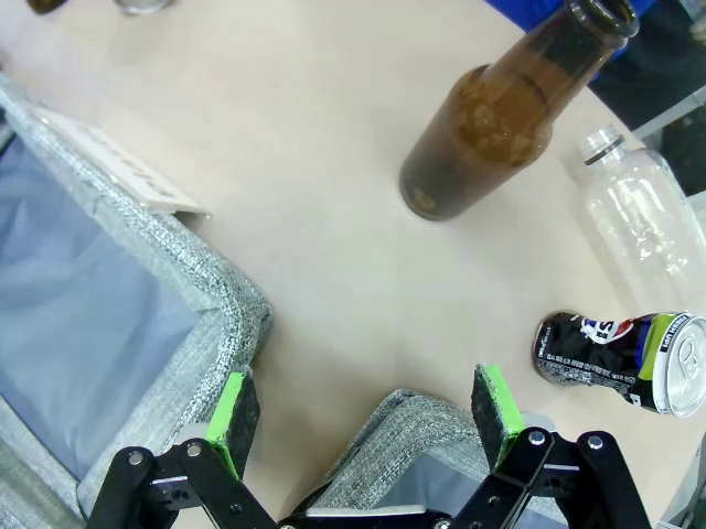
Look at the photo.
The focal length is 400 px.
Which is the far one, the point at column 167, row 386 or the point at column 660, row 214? point at column 660, row 214
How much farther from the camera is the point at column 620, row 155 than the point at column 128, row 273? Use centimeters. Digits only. 7.4
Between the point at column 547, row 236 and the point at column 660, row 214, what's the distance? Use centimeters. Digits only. 15.3
